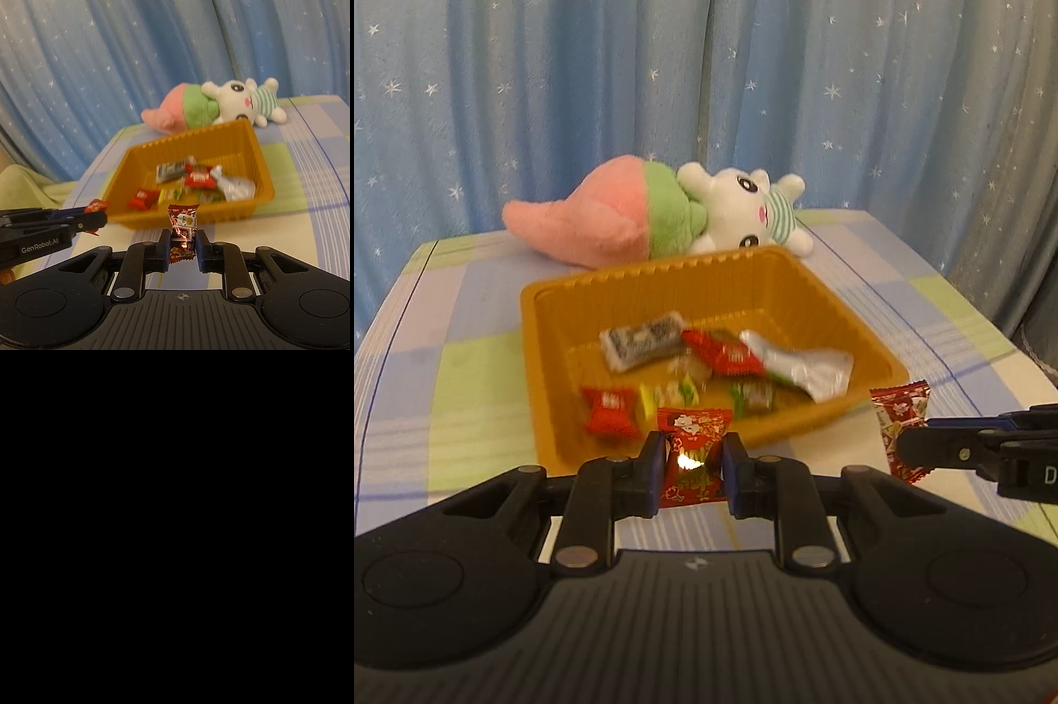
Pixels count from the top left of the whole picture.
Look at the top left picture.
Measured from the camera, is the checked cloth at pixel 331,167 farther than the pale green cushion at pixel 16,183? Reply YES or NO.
NO
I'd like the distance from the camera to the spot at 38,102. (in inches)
33.5 in
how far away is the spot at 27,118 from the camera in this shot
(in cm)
88.7 cm
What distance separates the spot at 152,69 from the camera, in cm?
64.1 cm
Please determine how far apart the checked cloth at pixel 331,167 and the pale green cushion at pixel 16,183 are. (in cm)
144.9 cm
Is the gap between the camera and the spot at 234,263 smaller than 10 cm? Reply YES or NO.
YES
